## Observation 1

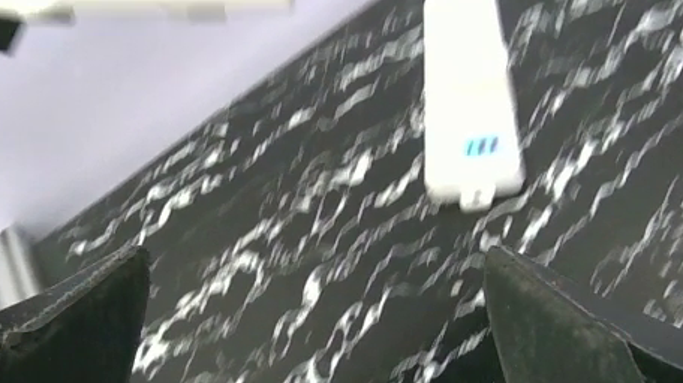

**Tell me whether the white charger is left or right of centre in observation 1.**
Right

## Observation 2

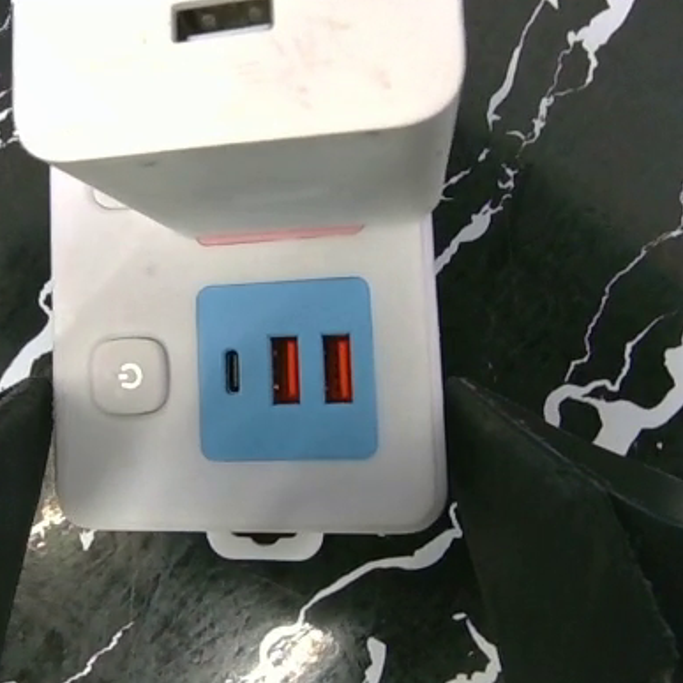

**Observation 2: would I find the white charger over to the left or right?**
Left

